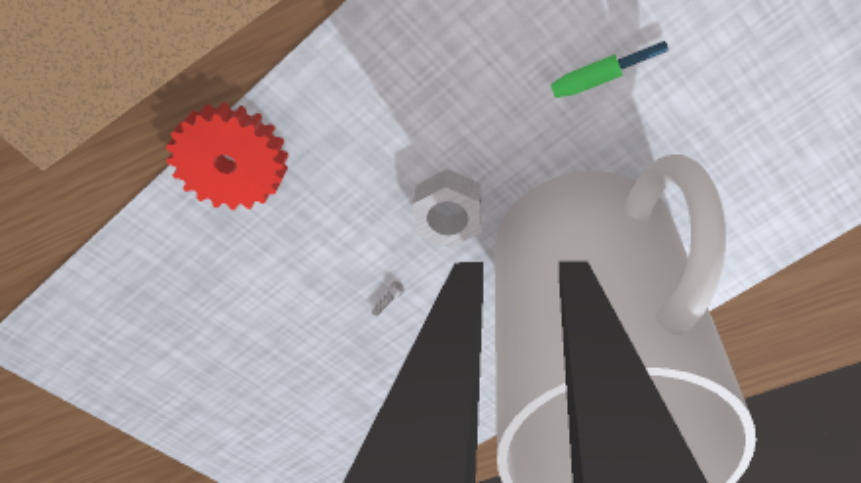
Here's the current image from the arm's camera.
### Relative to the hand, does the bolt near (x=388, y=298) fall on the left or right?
left

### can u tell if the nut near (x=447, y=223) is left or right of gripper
left

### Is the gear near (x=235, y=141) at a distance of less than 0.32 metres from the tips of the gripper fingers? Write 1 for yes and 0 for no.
1

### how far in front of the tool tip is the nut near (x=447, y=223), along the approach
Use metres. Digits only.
0.103

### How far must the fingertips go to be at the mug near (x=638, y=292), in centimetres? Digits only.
7.3

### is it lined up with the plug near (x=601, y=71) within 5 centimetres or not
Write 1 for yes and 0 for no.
1

